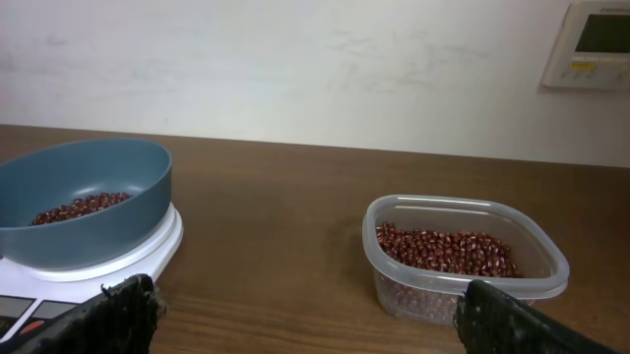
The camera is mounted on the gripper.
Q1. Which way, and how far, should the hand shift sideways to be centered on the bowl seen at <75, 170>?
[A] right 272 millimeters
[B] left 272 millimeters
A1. [B] left 272 millimeters

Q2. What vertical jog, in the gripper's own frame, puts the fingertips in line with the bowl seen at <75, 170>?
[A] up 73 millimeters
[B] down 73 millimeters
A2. [B] down 73 millimeters

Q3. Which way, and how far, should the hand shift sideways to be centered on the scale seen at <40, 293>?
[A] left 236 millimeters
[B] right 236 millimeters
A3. [A] left 236 millimeters

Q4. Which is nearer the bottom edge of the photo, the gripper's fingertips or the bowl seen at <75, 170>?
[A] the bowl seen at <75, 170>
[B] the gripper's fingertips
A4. [B] the gripper's fingertips

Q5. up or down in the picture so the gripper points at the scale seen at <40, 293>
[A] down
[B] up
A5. [A] down

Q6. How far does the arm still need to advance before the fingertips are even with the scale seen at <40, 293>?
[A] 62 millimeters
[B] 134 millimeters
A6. [B] 134 millimeters

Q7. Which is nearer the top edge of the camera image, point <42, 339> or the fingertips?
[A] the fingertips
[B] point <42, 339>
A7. [A] the fingertips

